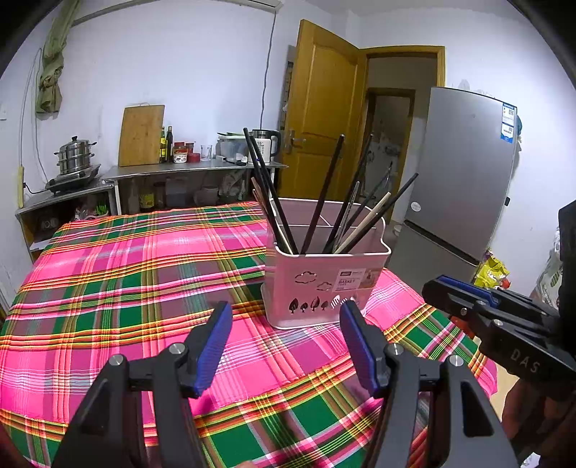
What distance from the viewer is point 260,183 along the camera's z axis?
0.206 meters

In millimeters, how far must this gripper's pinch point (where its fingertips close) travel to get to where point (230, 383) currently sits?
130

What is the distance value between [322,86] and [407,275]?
1477 mm

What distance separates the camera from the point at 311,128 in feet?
4.938

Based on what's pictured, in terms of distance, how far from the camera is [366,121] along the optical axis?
2.846m

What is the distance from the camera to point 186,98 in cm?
121.4

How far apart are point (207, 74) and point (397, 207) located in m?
2.784

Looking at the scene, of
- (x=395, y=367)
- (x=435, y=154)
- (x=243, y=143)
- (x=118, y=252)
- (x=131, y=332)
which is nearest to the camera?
(x=395, y=367)

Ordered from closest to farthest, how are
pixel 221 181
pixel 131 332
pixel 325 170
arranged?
1. pixel 131 332
2. pixel 221 181
3. pixel 325 170

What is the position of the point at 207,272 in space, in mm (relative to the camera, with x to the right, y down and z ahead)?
(-126, 40, 344)

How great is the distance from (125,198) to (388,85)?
3369 millimetres

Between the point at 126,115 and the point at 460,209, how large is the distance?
6.695 feet

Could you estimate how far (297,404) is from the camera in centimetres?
17.8

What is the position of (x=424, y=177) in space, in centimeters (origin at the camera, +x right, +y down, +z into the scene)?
(69.8, -34.9, 90.9)

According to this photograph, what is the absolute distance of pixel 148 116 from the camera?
3.614 feet

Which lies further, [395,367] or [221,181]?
[221,181]

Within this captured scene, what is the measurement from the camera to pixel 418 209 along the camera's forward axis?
3.195 feet

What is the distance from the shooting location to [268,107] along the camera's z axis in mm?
1586

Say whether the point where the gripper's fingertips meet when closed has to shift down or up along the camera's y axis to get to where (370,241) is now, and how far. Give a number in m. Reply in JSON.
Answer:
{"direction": "up", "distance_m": 0.043}

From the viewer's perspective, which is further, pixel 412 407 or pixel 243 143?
pixel 243 143

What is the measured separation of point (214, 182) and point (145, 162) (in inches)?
21.53

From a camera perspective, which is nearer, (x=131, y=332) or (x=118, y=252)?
(x=131, y=332)

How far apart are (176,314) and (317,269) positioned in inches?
7.51

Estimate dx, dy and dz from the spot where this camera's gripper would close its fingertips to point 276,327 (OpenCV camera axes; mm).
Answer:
(-10, 66, 139)

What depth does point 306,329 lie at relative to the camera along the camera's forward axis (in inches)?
10.69

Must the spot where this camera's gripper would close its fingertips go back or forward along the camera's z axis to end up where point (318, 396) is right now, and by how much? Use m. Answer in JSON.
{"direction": "forward", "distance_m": 0.056}

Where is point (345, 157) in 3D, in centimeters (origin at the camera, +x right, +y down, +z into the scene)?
(55.3, -81.9, 184.8)
